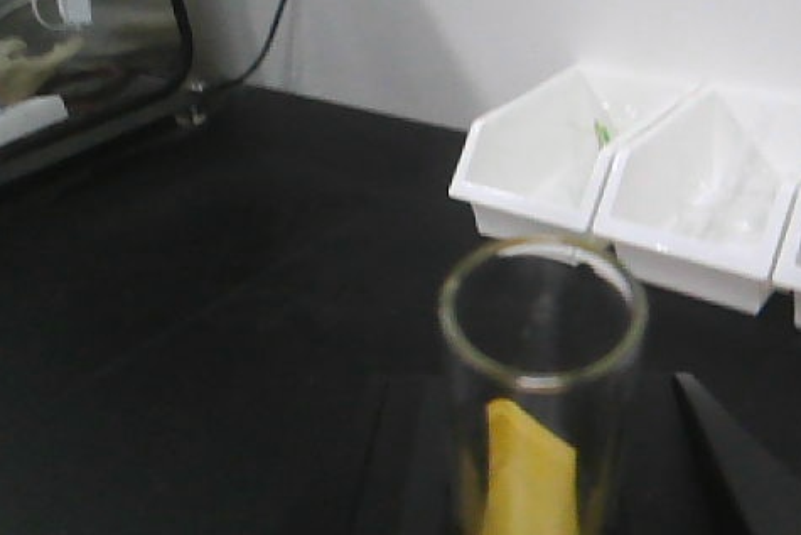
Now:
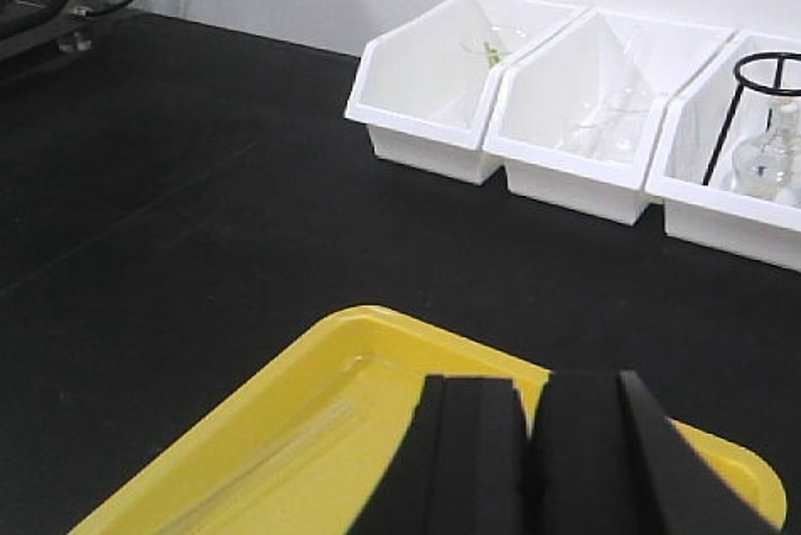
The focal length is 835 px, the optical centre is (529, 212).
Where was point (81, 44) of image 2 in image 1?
[196, 118]
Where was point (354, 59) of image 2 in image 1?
[459, 135]
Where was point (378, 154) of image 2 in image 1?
[482, 232]
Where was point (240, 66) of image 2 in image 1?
[346, 141]
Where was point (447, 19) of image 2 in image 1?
[555, 95]
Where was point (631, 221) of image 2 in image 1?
[755, 311]
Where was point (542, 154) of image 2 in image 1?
[657, 237]
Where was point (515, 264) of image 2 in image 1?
hidden
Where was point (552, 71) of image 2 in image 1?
[666, 150]
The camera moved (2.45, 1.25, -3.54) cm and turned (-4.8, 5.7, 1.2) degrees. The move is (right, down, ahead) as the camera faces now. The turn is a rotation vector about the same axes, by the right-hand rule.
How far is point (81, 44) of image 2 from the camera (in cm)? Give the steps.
Same point in image 1: (196, 118)
Lens distortion: small
With the camera's turn undone = (196, 118) rotated by (4.8, -5.7, -1.2) degrees = (87, 48)
Parallax in x = 87 - 81 = 6 px, too small to triangulate
Depth ≈ 111.2 cm
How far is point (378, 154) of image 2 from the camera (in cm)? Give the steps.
Same point in image 1: (482, 232)
Lens distortion: small
With the camera's turn undone = (482, 232) rotated by (4.8, -5.7, -1.2) degrees = (397, 164)
Parallax in x = 397 - 378 = 19 px
Pixels from centre = 397 - 529 = -132 px
Depth = (focal length × move right - pixels from centre × move ahead) / parallax = (835 × 2.45 - (-132) × (-3.54)) / 19 = (2045.75 - 467.28) / 19 = 1578.47 / 19 = 83.1 cm
